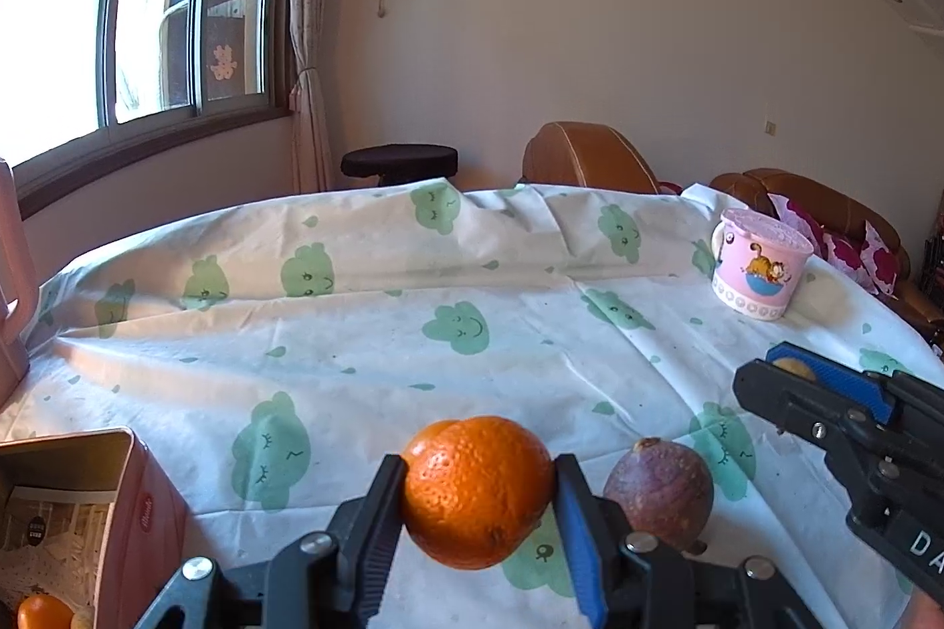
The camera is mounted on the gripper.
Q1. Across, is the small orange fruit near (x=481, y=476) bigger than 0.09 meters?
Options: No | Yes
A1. No

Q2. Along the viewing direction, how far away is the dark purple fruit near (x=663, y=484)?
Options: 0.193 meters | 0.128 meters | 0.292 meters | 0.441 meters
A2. 0.128 meters

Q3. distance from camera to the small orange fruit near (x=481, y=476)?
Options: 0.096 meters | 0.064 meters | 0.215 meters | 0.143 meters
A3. 0.096 meters

